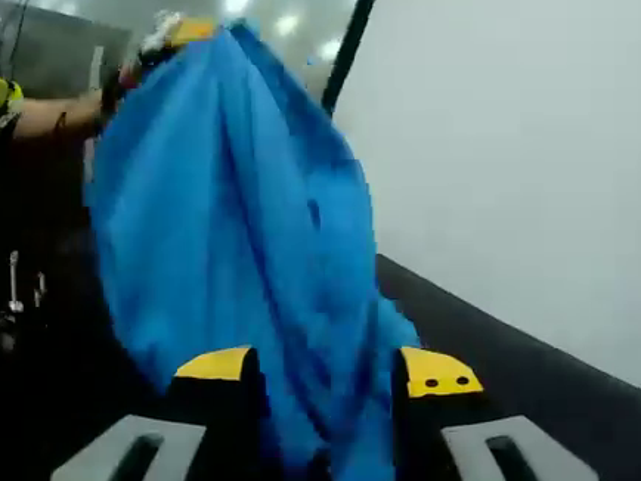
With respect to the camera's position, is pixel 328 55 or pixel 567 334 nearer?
pixel 567 334

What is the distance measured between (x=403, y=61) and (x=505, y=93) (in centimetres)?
39.5

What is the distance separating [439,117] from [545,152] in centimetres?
31.0

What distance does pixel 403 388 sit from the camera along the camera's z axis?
0.091 metres

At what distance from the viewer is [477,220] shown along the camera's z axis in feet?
2.013

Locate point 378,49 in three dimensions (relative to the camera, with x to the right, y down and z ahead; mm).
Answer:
(206, -674, 944)

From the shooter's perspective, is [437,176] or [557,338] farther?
[437,176]

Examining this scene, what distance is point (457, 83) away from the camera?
0.679 metres

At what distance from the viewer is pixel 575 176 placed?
0.437m

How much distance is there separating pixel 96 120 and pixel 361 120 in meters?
0.840

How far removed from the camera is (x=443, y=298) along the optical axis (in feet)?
1.890

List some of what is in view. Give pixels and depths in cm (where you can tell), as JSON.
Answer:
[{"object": "black table", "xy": [553, 384], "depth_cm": 28.9}, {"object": "blue cloth", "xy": [228, 222]}]

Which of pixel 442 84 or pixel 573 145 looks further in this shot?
pixel 442 84

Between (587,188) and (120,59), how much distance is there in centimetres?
123.6

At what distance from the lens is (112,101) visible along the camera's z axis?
0.271m

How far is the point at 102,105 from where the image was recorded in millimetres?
277

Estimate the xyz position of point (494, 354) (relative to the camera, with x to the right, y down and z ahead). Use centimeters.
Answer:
(23.0, 16.1, 35.6)

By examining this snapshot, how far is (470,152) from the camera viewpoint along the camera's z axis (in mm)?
642
